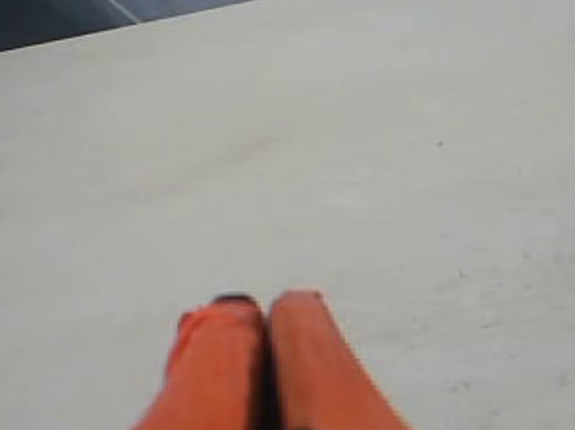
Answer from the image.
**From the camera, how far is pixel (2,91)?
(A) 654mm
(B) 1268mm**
(A) 654mm

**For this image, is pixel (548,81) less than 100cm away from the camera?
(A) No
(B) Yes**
(B) Yes

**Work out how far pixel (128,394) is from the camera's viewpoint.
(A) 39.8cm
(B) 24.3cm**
(A) 39.8cm

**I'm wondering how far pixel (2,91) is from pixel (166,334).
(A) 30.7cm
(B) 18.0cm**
(A) 30.7cm

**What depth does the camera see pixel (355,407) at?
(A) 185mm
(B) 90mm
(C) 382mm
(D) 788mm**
(B) 90mm

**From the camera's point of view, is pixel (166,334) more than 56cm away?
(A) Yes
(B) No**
(B) No

